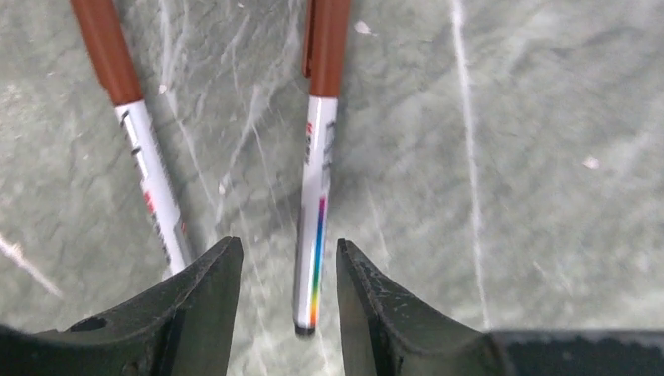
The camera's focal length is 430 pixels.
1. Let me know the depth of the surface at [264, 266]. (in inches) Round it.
7 in
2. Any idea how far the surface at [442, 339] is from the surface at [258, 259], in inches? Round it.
5 in
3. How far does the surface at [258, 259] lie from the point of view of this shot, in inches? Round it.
7 in
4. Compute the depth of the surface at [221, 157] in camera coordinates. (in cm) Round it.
16 cm
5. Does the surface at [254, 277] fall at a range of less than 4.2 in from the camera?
No
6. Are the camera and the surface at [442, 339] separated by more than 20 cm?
No
